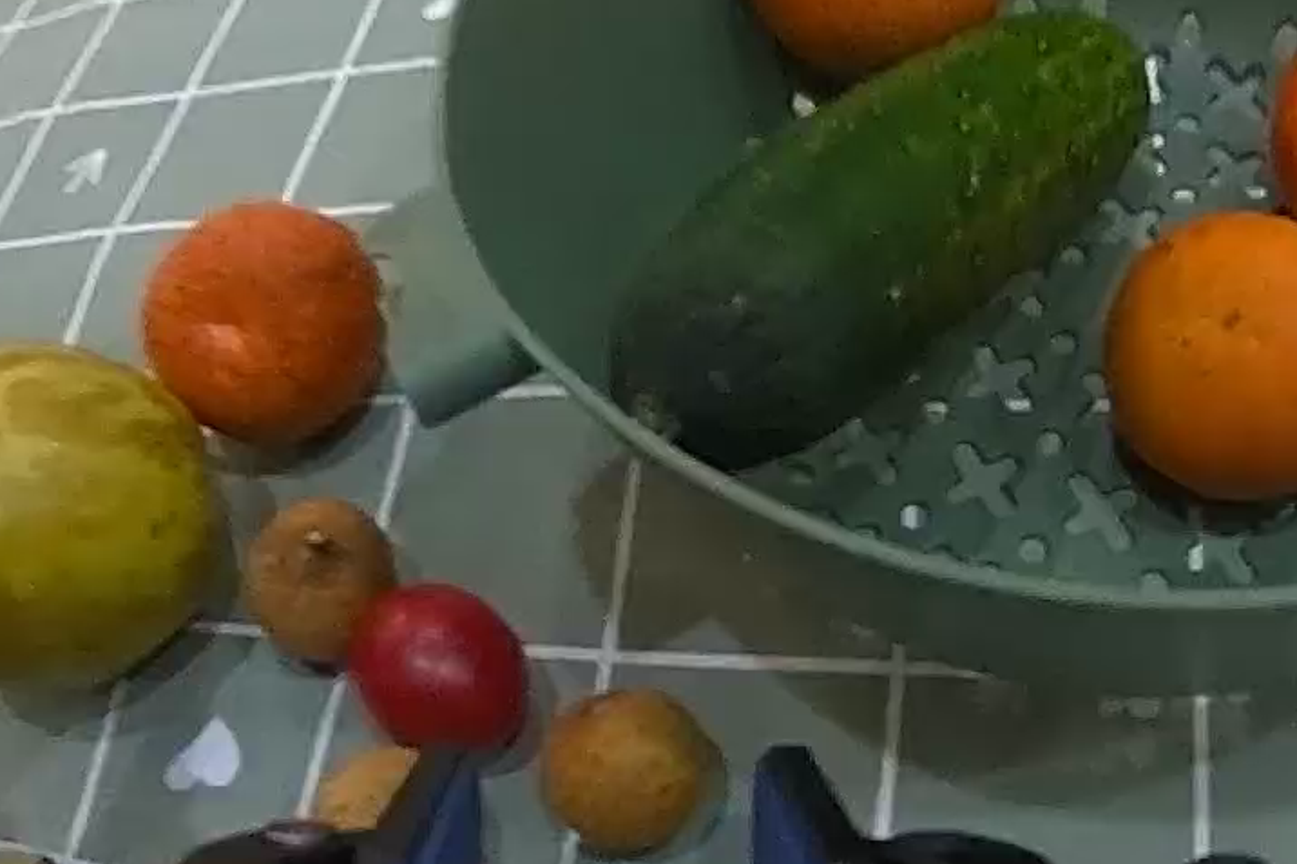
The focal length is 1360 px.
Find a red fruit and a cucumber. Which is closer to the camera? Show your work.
Red fruit: at (441, 671), depth ≈ 20.4 cm
Cucumber: at (874, 220), depth ≈ 15.8 cm
Depths: 15.8 < 20.4
Closer to the camera: cucumber
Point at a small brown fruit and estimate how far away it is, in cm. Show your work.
Location: (321, 564)
Edge pixels: (271, 638), (359, 510)
Apparent span = √((359 − 271)² + (638 − 510)²) = 155 px
Physical span ≈ 2.6 cm
Depth = focal length × physical span ÷ apparent span = 1360 × 2.6 ÷ 155 = 22.8 cm
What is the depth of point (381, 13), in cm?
33.6
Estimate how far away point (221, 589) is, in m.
0.250
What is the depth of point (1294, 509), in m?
0.202
